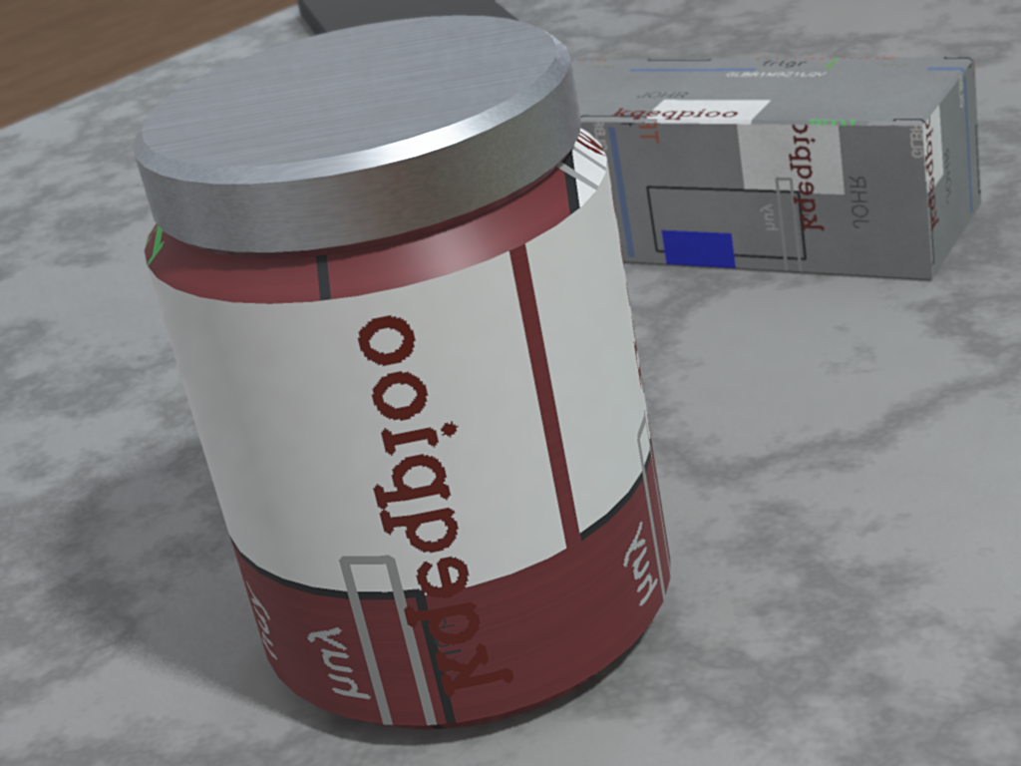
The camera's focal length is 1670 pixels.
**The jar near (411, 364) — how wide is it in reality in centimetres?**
approx. 7.5 cm

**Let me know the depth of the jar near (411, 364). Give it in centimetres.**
approx. 25.1 cm

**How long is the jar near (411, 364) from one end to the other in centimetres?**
approx. 12.4 cm

